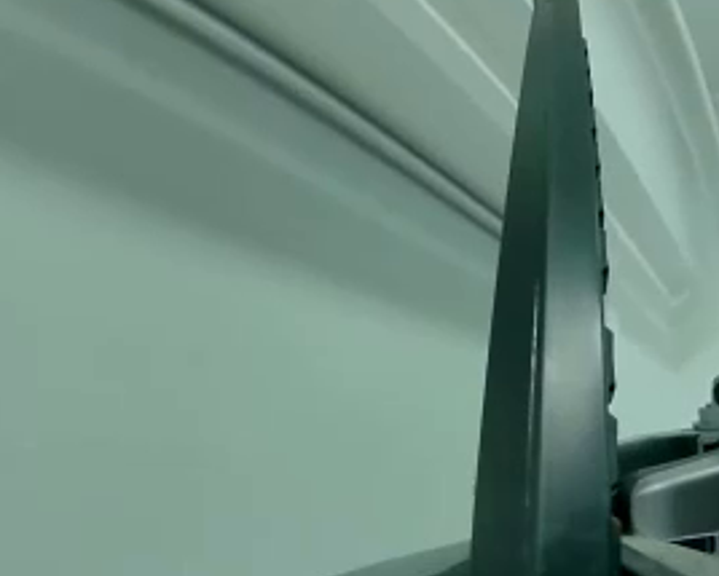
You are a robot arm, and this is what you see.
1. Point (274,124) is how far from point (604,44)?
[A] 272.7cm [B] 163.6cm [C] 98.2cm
[C]
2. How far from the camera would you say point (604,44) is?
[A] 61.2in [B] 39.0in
[B]
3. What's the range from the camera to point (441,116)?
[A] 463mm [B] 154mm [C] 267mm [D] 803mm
[D]
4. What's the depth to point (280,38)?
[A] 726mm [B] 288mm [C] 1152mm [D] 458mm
[A]
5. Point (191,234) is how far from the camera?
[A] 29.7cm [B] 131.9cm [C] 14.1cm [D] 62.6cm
[D]
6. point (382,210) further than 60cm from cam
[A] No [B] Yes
[B]
